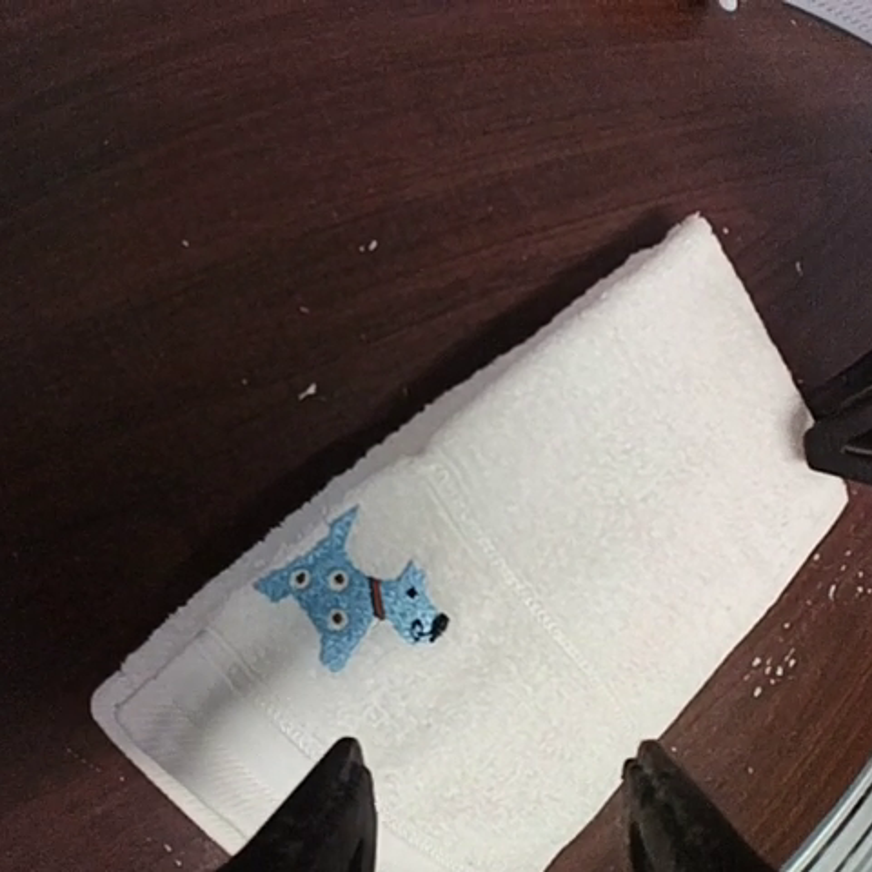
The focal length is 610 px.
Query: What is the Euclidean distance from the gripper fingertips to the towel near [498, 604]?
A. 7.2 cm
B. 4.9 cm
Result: A.
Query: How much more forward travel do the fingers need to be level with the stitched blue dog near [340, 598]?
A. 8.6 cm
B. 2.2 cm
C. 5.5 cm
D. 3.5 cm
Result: C.
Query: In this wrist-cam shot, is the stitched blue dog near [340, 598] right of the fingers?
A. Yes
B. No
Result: B.
